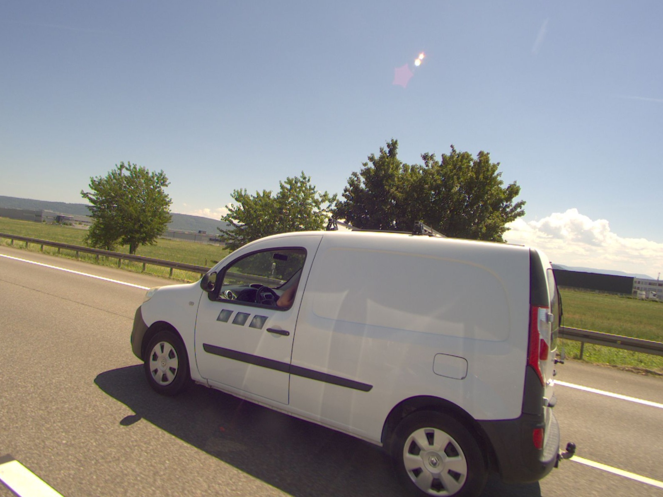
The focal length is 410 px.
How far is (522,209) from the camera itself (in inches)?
675

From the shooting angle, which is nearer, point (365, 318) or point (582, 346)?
point (582, 346)

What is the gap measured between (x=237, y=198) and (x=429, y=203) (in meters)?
10.7

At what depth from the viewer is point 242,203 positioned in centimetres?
2257

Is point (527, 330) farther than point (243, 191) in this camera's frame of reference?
No

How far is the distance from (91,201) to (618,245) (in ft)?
103

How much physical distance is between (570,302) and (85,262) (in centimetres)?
2305

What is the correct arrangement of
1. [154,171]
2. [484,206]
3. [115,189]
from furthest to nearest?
1. [154,171]
2. [115,189]
3. [484,206]

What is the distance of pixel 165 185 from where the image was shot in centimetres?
2975

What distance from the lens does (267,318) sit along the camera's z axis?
3.41 m

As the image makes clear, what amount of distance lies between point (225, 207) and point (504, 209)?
13.9 metres

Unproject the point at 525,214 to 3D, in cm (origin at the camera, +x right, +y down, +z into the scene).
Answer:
(798, -136, 1748)

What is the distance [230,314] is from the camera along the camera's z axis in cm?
364

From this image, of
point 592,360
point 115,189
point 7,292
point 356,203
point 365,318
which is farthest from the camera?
point 115,189

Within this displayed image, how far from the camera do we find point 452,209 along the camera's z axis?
1744 cm

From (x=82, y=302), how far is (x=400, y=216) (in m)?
12.8

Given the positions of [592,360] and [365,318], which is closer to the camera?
[592,360]

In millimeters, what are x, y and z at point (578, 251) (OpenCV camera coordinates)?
(1520, 19, 2617)

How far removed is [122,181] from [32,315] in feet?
79.0

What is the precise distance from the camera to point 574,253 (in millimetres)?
2660

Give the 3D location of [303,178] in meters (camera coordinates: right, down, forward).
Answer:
(-1.42, -3.36, 20.41)

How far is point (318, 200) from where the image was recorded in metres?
20.5

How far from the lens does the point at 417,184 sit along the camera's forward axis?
17.6 meters
